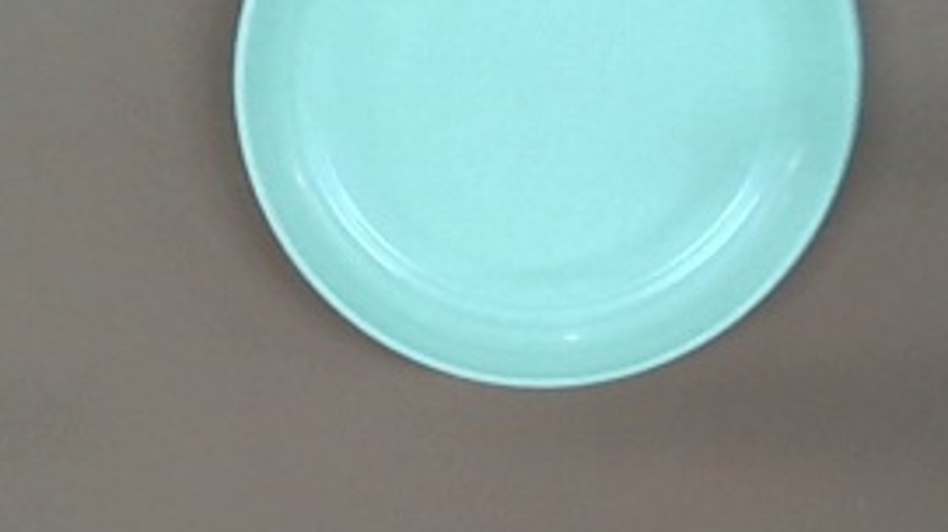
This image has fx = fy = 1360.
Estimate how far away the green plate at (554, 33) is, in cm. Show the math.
Actual size ≈ 19.8 cm
Opposite edges: (236, 75), (858, 75)
Size in pixels = 858 - 236 = 622 px
Depth = focal length · actual size / size in pixels = 1360 · 19.8 / 622 = 43.3 cm
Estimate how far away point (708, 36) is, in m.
0.45
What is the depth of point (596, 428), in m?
0.50
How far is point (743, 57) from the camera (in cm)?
44.8
